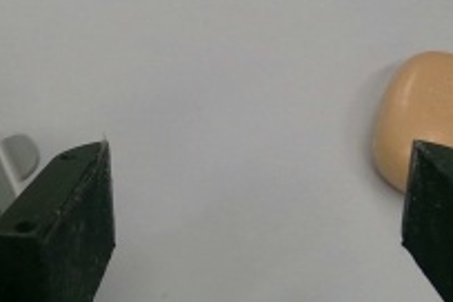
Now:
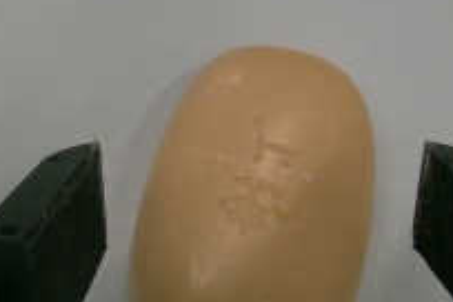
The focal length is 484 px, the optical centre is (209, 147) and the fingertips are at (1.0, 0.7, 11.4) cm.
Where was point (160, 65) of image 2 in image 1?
[370, 60]
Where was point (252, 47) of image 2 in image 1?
[436, 51]
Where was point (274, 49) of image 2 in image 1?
[448, 54]
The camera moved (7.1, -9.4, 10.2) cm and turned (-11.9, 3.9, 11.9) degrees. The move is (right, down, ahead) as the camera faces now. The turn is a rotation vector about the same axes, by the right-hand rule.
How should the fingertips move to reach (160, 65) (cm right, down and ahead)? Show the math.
In image 1: (370, 60)
Lens distortion: small
With the camera's turn undone = (370, 60) rotated by (11.9, -3.9, -11.9) degrees = (311, -76)
Disparity in x = 311 - 160 = 151 px
Pixels from centre = 311 - 209 = 102 px
Depth = (focal length * move right - pixels from centre * move ahead) / disparity = (484 * 7.1 - 102 * 10.2) / 151 = (3436.4 - 1040.4) / 151 = 2396 / 151 = 15.9 cm
Right of the camera = (x - centre x) * depth / focal length = (160 - 209) * 15.9 / 484 = -1.6 cm
Down from the camera = (y - centre y) * depth / focal length = (65 - 147) * 15.9 / 484 = -2.7 cm
Offset = (right, down, depth) - fingertips = (-1.6, -2.7, 15.9) - (1.0, 0.7, 11.4) = (-2.6, -3.4, 4.5) cm
If I closed now, would that point be between the fingertips? no
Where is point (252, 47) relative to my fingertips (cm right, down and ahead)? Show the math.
In image 1: (436, 51)
Lens distortion: small
With the camera's turn undone = (436, 51) rotated by (11.9, -3.9, -11.9) degrees = (376, -99)
Disparity in y = -99 - 47 = -146 px
Pixels from centre = -99 - 147 = -246 px
Depth = (focal length * move down - pixels from centre * move ahead) / disparity = (484 * (-9.4) - (-246) * 10.2) / (-146) = (-4549.6 - (-2509.2)) / (-146) = -2040.4 / (-146) = 14.0 cm
Right of the camera = (x - centre x) * depth / focal length = (252 - 209) * 14.0 / 484 = 1.2 cm
Down from the camera = (y - centre y) * depth / focal length = (47 - 147) * 14.0 / 484 = -2.9 cm
Offset = (right, down, depth) - fingertips = (1.2, -2.9, 14.0) - (1.0, 0.7, 11.4) = (0.2, -3.6, 2.6) cm
If I closed now, would that point be between the fingertips? no
